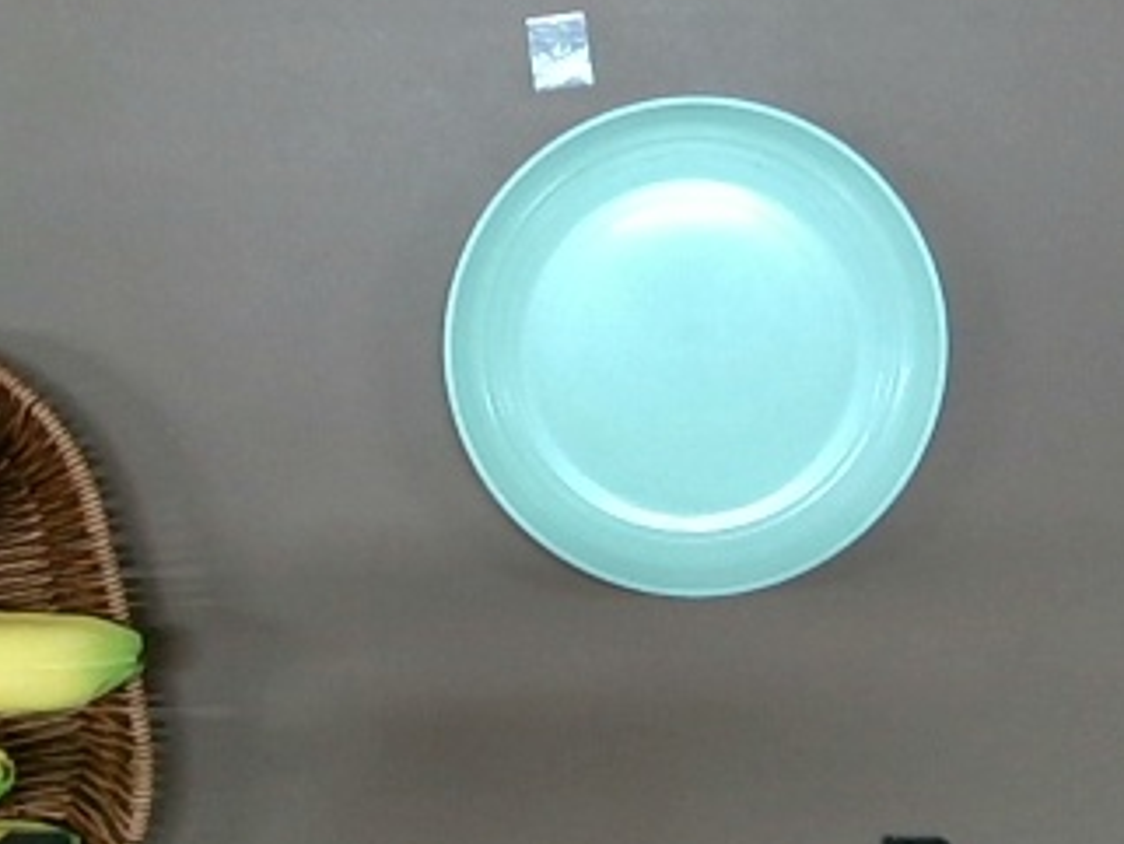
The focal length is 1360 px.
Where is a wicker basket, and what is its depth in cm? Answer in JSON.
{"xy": [40, 555], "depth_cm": 55.3}
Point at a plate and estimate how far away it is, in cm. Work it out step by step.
Position in the image: (691, 299)
Edges: (446, 346), (947, 346)
Size in pixels = 947 - 446 = 501 px
True size: about 19.7 cm
Distance = focal length * true size / size in pixels = 1360 * 19.7 / 501 = 53.5 cm
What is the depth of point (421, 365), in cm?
55.9
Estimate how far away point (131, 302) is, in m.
0.559
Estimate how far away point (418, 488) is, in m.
0.563
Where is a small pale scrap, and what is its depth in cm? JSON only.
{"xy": [562, 54], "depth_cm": 55.1}
